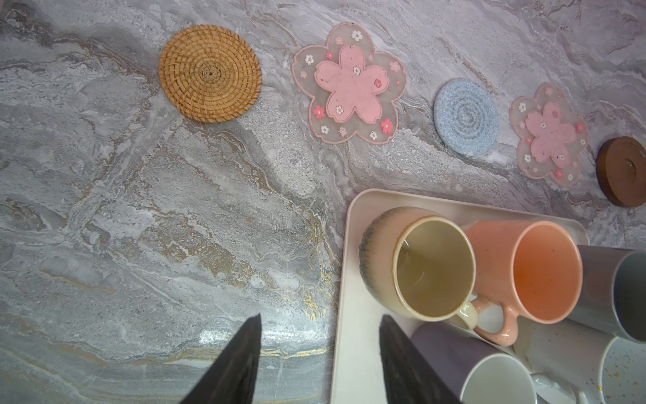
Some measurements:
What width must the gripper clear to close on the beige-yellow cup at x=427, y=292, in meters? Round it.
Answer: That'd be about 0.11 meters.
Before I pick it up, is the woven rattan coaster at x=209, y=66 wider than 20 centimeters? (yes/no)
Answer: No.
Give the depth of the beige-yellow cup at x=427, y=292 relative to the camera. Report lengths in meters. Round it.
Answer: About 0.23 meters.
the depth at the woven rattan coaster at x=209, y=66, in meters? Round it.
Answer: Close to 0.26 meters.
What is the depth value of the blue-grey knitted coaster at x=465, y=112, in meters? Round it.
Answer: Depth: 0.32 meters.
